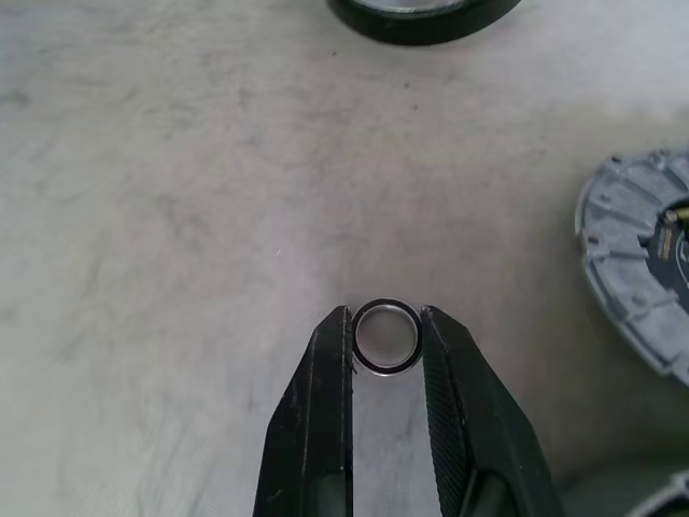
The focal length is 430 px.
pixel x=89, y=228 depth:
12.3 cm
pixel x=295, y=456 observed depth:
6.2 cm
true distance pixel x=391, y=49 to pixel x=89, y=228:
10.5 cm
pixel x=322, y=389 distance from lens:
7.2 cm
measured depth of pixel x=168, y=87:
14.0 cm
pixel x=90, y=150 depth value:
13.3 cm
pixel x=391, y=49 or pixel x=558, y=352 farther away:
Pixel x=391, y=49
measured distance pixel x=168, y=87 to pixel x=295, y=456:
12.6 cm
